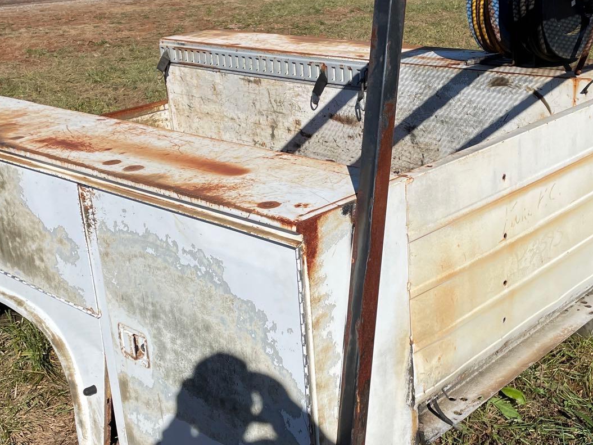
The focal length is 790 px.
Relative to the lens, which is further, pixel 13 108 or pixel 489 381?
pixel 13 108

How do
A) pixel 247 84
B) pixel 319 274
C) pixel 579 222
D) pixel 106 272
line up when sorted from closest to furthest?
pixel 319 274
pixel 106 272
pixel 579 222
pixel 247 84

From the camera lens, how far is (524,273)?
2.50 metres

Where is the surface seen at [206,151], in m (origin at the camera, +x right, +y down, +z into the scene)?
(-0.26, -0.21, 2.33)

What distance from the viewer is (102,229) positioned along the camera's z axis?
2.25m

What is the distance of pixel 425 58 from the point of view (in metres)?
3.69

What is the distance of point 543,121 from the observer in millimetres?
2397

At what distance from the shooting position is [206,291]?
1991 mm

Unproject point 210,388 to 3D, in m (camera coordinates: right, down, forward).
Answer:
(-0.22, 0.44, 2.09)

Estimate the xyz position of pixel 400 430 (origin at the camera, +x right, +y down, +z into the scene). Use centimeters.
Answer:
(29, 57, 216)

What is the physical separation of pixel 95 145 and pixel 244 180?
668mm

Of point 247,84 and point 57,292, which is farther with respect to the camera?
point 247,84

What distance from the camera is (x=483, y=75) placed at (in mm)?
3346

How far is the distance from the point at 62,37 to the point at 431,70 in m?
10.8

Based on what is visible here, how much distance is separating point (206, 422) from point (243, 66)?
7.76ft

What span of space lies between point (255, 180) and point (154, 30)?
40.7ft

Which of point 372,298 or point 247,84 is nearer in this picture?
point 372,298

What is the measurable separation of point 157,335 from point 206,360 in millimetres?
203

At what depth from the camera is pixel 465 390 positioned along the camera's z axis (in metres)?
2.41

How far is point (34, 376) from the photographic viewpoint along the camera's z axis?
3201mm

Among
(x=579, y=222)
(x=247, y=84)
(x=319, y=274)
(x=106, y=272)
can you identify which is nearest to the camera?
(x=319, y=274)

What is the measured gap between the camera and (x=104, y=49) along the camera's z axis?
12054 mm

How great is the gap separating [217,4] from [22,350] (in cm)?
1403
